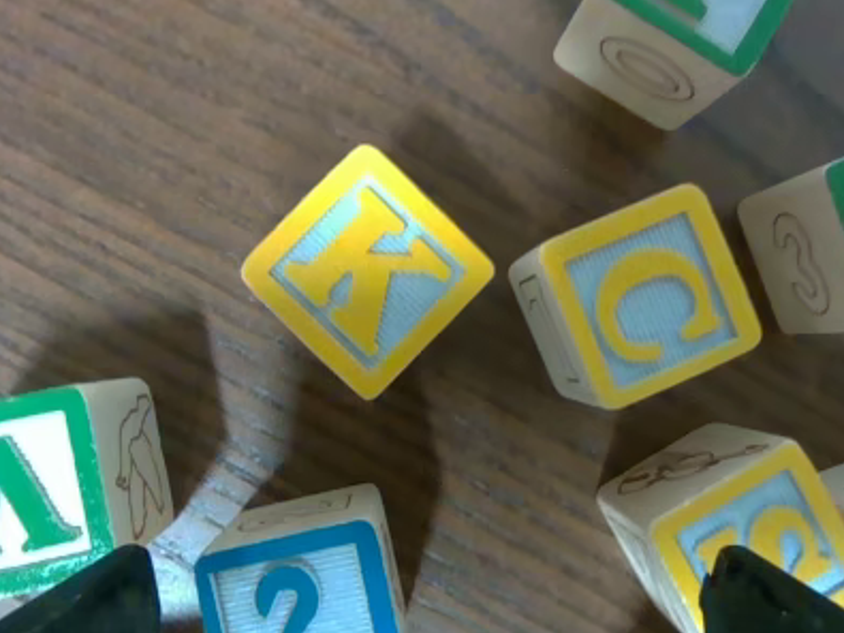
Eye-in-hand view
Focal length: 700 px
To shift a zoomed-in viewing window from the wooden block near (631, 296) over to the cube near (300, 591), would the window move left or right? left
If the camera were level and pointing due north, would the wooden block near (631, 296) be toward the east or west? east
